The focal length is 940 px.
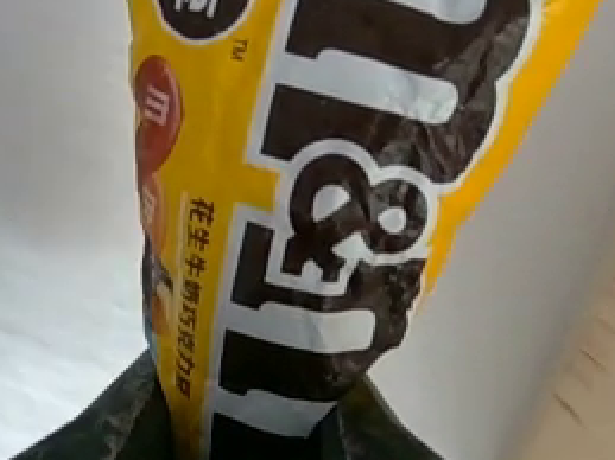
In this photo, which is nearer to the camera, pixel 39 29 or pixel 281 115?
pixel 281 115

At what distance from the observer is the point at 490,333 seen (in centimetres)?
27.9

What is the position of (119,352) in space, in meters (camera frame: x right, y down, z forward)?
(-0.048, 0.031, 0.235)

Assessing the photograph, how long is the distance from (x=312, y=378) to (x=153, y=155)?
0.034 meters

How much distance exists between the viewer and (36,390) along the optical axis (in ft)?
0.750

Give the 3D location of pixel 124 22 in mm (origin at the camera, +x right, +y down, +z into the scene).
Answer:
(-42, -48, 218)

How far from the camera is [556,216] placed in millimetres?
279

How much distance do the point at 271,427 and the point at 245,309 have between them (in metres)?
0.016

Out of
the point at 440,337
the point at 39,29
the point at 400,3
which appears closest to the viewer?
the point at 400,3

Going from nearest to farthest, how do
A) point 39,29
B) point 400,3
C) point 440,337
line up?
point 400,3
point 39,29
point 440,337

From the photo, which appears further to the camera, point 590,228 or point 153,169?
point 590,228

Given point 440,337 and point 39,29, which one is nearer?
point 39,29

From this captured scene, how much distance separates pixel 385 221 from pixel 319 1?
0.026 m

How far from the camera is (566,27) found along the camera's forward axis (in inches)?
4.17

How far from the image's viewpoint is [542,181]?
274 millimetres

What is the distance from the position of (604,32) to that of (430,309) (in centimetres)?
9.4

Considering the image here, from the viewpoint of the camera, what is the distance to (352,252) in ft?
0.358

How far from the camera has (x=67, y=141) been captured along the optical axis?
0.218m

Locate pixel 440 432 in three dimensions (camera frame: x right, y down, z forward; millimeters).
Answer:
(40, 61, 280)

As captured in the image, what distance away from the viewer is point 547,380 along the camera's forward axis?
0.289 meters

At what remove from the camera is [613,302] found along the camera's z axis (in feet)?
0.913

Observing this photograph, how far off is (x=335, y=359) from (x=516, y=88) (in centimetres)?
3.8
